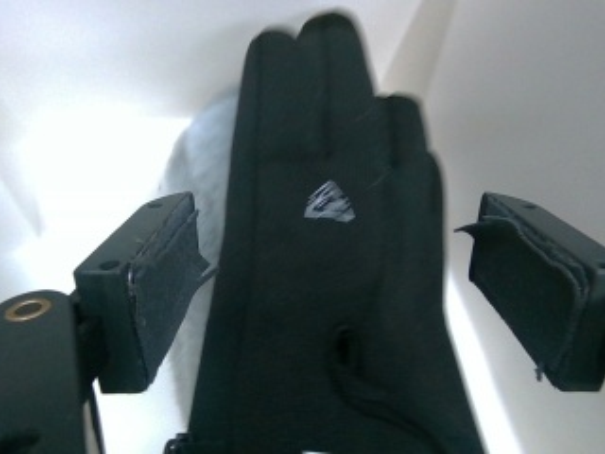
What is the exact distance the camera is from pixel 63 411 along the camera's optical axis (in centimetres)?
5.1

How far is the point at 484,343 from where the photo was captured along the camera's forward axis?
23.1cm

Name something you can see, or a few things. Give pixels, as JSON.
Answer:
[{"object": "black glove", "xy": [326, 284]}]

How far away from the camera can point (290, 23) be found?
21.5 cm

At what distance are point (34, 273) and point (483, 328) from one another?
0.240m

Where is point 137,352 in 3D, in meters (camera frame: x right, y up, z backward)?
(-0.031, -0.023, -0.076)

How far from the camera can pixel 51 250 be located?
211 millimetres

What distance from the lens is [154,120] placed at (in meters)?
0.243

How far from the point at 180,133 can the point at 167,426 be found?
0.519ft

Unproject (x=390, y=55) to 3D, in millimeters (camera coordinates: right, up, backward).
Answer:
(54, 104, -249)

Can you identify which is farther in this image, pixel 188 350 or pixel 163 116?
pixel 163 116

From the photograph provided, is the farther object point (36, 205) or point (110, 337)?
point (36, 205)

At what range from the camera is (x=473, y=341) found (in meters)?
0.234

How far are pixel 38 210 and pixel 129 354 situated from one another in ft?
0.589

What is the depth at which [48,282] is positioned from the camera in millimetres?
203

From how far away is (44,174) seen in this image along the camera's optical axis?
0.225 metres

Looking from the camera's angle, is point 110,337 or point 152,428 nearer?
point 110,337

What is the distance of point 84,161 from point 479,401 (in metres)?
0.257
